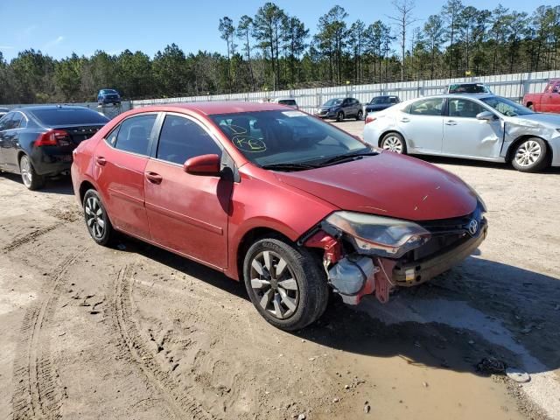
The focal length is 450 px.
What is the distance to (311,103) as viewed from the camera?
4006 cm

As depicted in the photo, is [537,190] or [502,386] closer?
[502,386]

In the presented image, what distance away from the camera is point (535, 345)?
3.04m

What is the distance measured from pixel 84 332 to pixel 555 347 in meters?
3.41

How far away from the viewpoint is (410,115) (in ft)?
32.8

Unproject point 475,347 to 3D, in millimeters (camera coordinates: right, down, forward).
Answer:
(1333, 939, 3059)

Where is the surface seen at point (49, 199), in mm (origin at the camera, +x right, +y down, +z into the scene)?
(-4255, -202, 8281)

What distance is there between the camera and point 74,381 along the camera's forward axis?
2.92 meters

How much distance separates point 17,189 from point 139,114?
6.14 metres

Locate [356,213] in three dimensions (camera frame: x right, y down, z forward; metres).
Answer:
(0.50, 0.03, 2.95)

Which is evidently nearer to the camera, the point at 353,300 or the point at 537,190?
the point at 353,300

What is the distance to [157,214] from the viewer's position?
4.18 meters

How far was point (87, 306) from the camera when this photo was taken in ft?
13.0

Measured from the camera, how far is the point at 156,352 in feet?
10.5

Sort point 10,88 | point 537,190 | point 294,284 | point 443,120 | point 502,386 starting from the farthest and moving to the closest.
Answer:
point 10,88 > point 443,120 > point 537,190 > point 294,284 > point 502,386

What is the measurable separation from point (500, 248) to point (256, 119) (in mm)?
2918

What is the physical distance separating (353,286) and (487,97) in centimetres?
784

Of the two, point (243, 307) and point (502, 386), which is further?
point (243, 307)

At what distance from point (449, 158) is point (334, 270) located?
335 inches

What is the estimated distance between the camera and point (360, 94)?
38.5 meters

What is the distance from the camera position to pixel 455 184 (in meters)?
3.62

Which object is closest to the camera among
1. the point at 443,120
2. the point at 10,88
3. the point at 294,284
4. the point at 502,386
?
the point at 502,386

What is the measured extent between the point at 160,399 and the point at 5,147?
8850mm
